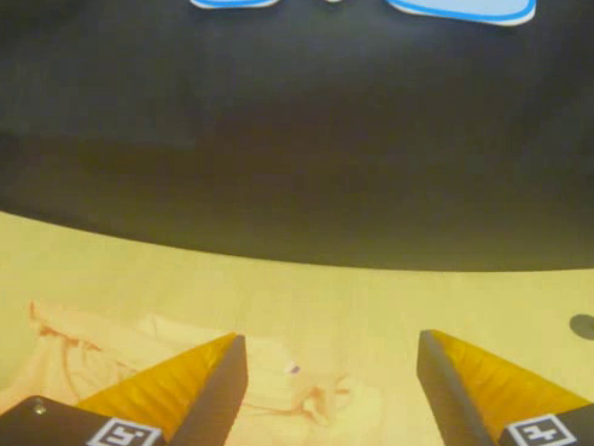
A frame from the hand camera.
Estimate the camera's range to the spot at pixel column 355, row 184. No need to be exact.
43 centimeters
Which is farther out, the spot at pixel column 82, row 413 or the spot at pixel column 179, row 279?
the spot at pixel column 179, row 279
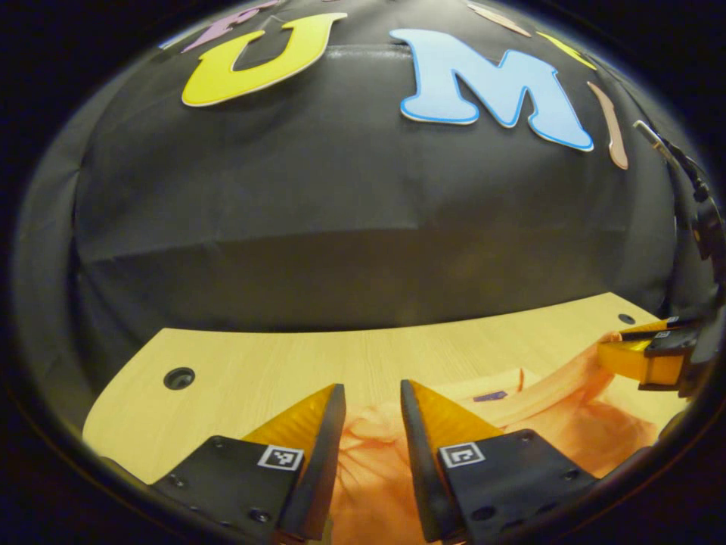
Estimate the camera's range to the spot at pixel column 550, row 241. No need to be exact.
35 centimeters
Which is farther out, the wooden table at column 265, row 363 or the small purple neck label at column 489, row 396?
the wooden table
